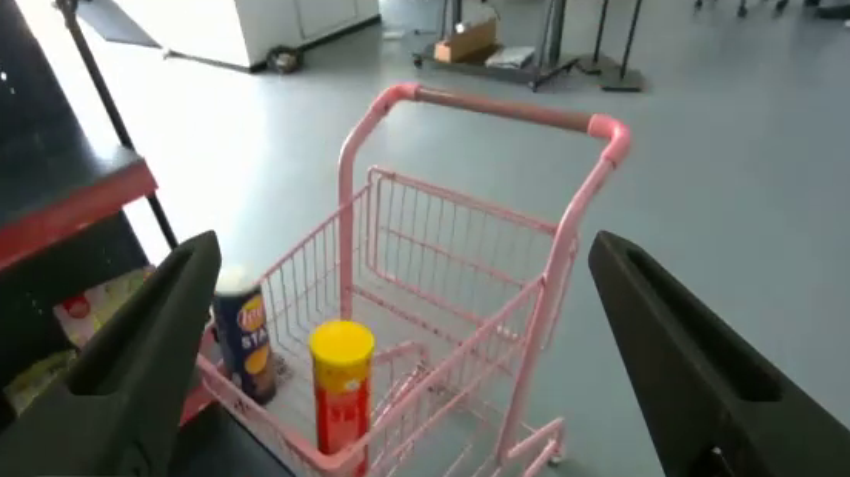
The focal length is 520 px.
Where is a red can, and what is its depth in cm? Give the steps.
Location: (339, 397)
Opposite edges: (314, 386), (368, 386)
Apparent size = 368 - 314 = 54 px
Actual size ≈ 5.6 cm
Depth = focal length * actual size / apparent size = 520 * 5.6 / 54 = 53.9 cm
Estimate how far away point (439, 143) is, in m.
2.671
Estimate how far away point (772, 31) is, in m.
3.345
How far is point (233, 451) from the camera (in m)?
1.240
